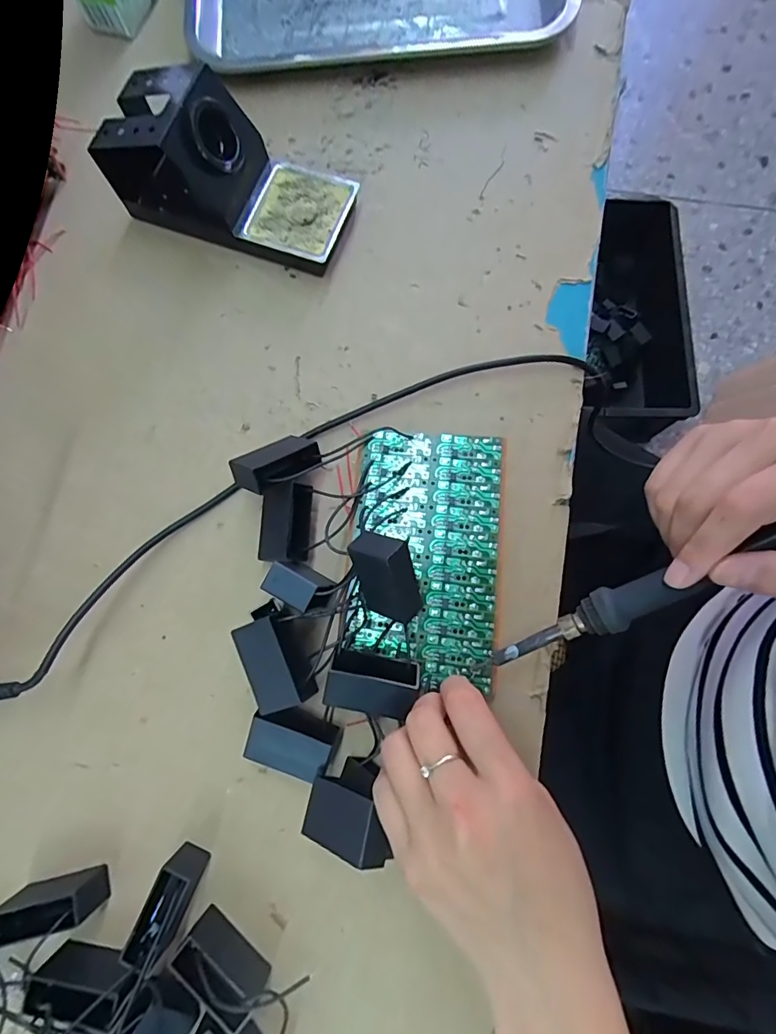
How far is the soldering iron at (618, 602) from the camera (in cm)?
22.9
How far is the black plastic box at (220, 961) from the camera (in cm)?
25.2
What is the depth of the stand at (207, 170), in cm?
32.5
